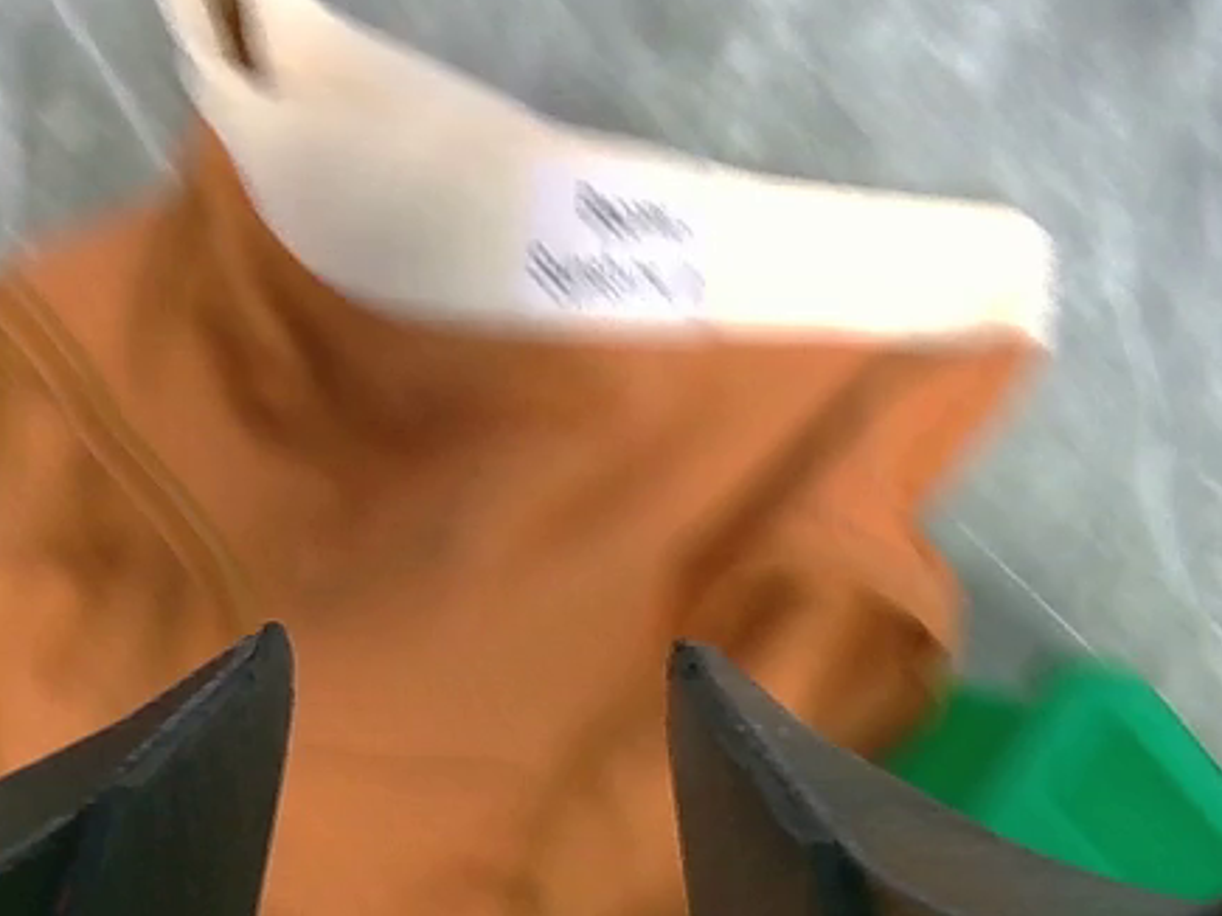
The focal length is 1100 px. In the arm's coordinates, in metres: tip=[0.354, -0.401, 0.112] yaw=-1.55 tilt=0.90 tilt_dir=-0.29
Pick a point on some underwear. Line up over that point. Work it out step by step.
Underwear: at (464, 389)
Going straight down, the gripper lands at: (344, 598)
Gap right in the image ≈ 0.026 m
Gap up in the image ≈ 0.044 m
Image right, in the arm's axes = (cos(yaw), sin(yaw)) = (cos(-1.55), sin(-1.55)) = (0.021, -1.000)
Image up, in the arm's axes = (-sin(yaw), cos(yaw)) = (1.000, 0.021)
Move = gap right × image right + gap up × image up = 0.026 × (0.021, -1.000) + 0.044 × (1.000, 0.021) = (0.045, -0.025) m
Target = tip + move = (0.354, -0.401) + (0.045, -0.025) = (0.399, -0.426) m
Distance to move = √(0.045² + (-0.025)²) = 0.051 m
Lined up before the move (within 0.02 m)? 0.051 ≥ 0.02, so no
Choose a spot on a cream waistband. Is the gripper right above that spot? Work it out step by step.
Cream waistband: at (698, 248)
Going straight down, the gripper lands at: (344, 598)
Gap right in the image ≈ 0.083 m
Gap up in the image ≈ 0.080 m
Image right, in the arm's axes = (cos(yaw), sin(yaw)) = (cos(-1.55), sin(-1.55)) = (0.021, -1.000)
Image up, in the arm's axes = (-sin(yaw), cos(yaw)) = (1.000, 0.021)
Move = gap right × image right + gap up × image up = 0.083 × (0.021, -1.000) + 0.080 × (1.000, 0.021) = (0.082, -0.081) m
Target = tip + move = (0.354, -0.401) + (0.082, -0.081) = (0.436, -0.482) m
Distance to move = √(0.082² + (-0.081)²) = 0.115 m
Lined up (within 0.02 m)? 0.115 ≥ 0.02, so no
